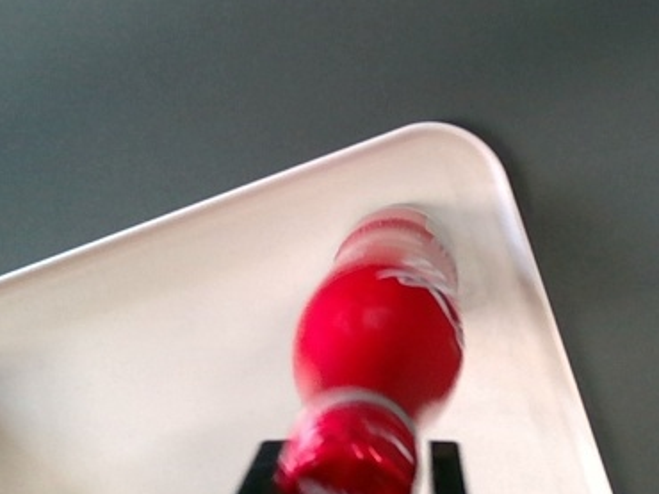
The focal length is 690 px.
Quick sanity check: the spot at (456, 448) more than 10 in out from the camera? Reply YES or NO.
NO
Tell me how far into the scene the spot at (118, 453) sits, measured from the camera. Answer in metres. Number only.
0.348
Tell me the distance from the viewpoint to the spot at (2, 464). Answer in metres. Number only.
0.361
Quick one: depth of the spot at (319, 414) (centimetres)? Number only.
13.2
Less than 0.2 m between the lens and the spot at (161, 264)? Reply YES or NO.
NO
